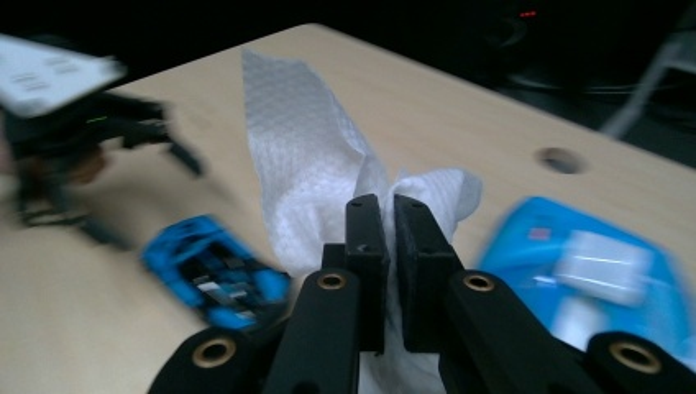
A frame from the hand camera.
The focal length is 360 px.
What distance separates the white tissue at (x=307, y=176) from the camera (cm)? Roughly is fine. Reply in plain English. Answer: The white tissue at (x=307, y=176) sits 13 cm from the camera.
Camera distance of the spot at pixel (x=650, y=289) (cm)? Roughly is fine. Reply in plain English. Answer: The range from the camera to the spot at pixel (x=650, y=289) is 21 cm.
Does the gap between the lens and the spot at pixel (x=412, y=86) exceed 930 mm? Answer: No
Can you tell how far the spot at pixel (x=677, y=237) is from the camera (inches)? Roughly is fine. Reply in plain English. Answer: From the viewpoint of this photo, the spot at pixel (x=677, y=237) is 13 in away.
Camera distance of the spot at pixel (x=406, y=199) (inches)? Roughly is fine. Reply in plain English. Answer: The z-distance from the camera to the spot at pixel (x=406, y=199) is 4 in.
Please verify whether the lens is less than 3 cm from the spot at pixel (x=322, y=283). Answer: No
